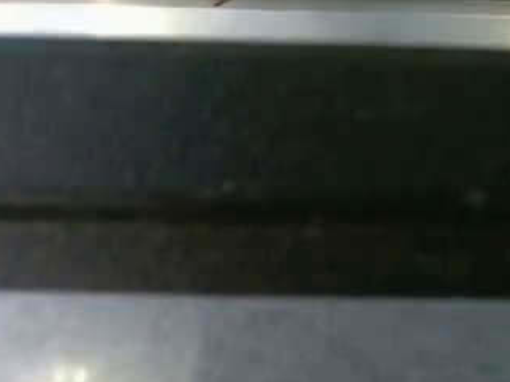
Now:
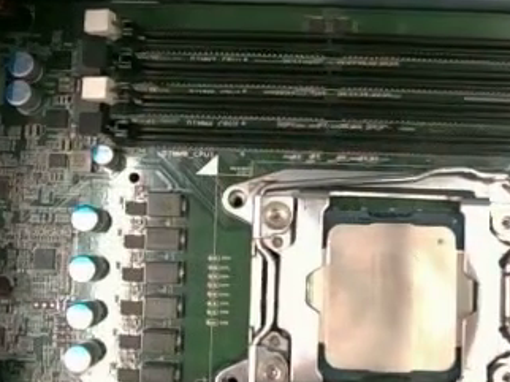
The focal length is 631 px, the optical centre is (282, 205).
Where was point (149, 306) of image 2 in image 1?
out of view
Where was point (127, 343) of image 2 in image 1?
out of view
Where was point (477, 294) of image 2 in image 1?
out of view
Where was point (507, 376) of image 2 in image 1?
out of view
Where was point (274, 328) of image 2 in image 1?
out of view
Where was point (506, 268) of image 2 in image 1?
out of view
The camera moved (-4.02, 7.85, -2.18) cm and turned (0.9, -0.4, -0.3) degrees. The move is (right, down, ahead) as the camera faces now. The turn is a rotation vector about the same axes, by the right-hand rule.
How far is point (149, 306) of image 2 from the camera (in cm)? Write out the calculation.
Match in image 1: out of view, so can't triangulate
Depth ≈ 18.5 cm
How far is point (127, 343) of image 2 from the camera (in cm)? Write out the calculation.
Match in image 1: out of view, so can't triangulate
Depth ≈ 18.9 cm
